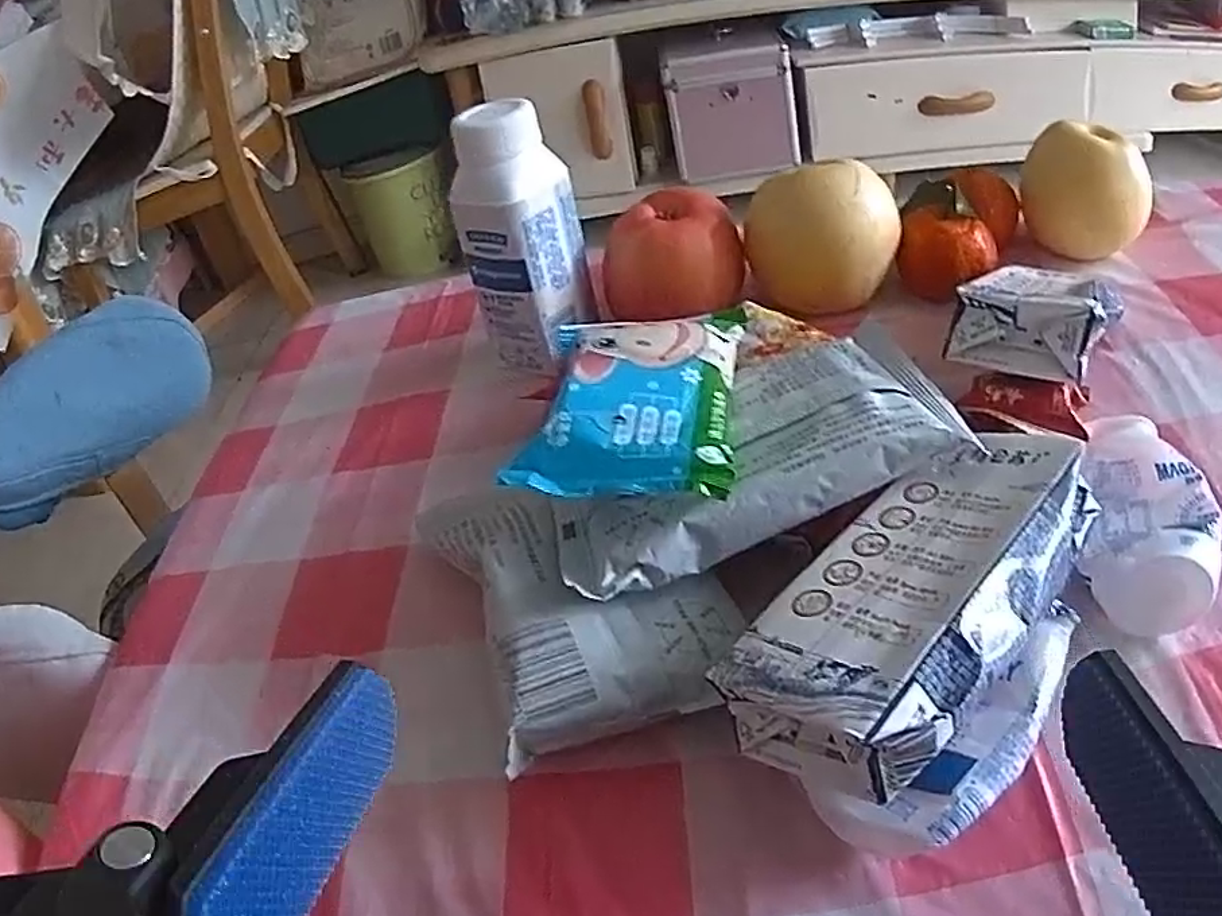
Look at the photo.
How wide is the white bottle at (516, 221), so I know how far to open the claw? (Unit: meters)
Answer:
0.058
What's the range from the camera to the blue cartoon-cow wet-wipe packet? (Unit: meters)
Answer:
0.266
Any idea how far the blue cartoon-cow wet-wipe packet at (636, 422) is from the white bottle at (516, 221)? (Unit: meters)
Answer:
0.150
